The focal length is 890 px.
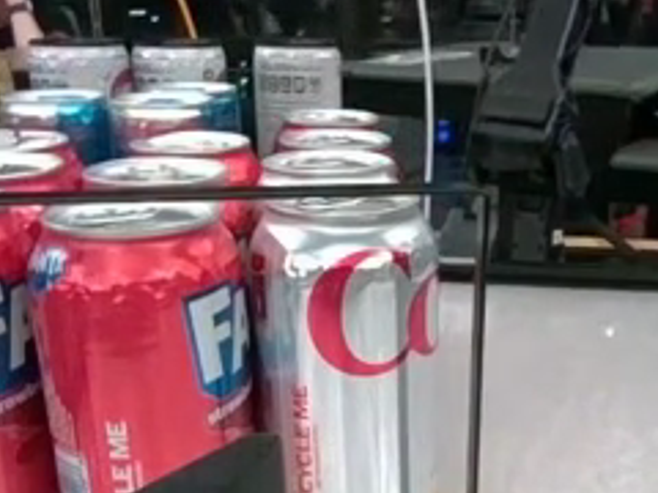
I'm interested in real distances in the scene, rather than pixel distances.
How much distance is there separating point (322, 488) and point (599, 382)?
0.293 meters

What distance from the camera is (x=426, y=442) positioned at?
32.0 cm

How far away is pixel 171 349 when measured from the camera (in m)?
0.279

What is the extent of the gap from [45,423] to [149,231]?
0.092 m

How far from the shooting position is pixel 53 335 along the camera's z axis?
28.6cm

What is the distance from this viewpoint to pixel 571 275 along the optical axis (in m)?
0.731

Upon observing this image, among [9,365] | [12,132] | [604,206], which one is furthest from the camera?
[604,206]

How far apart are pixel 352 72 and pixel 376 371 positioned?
92.4 centimetres

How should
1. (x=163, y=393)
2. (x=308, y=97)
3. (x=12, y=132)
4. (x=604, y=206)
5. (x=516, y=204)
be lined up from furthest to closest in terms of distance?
(x=604, y=206)
(x=516, y=204)
(x=308, y=97)
(x=12, y=132)
(x=163, y=393)

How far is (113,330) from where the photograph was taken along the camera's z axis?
0.904 feet

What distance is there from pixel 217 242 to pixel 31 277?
0.058m

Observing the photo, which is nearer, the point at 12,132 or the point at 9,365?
the point at 9,365

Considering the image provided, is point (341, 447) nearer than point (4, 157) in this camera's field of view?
Yes

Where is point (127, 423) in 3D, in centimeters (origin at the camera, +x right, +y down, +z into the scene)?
(-6.0, 5.4, 28.3)

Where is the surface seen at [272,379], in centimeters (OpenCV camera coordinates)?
(-1.8, 4.6, 30.9)

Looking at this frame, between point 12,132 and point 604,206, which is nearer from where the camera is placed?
point 12,132

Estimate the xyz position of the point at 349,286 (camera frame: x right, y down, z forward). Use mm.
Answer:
(7, 13, 288)

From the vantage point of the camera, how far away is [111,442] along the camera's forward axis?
0.936 ft

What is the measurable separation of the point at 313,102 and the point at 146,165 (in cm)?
26.3

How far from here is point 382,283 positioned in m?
0.289

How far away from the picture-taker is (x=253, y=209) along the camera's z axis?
1.002ft

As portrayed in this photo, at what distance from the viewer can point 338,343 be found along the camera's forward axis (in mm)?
293

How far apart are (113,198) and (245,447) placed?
182 millimetres
